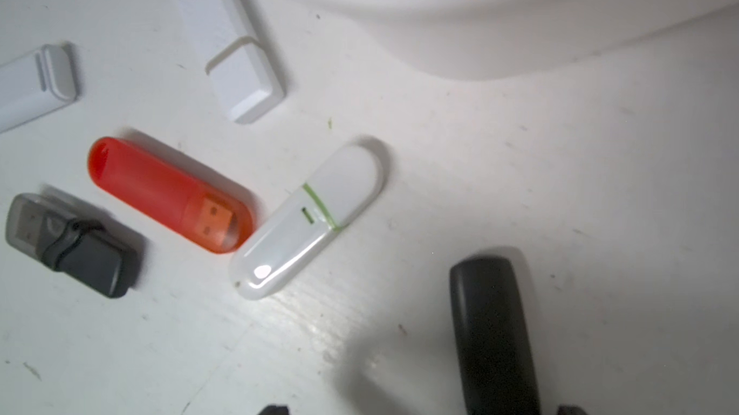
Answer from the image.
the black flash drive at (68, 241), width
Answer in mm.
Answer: around 20 mm
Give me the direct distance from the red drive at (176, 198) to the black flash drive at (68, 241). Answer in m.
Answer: around 0.046 m
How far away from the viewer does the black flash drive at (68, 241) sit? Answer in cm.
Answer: around 12.3 cm
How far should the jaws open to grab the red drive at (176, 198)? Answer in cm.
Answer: around 1.7 cm
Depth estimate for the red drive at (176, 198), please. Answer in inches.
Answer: around 4.5 in
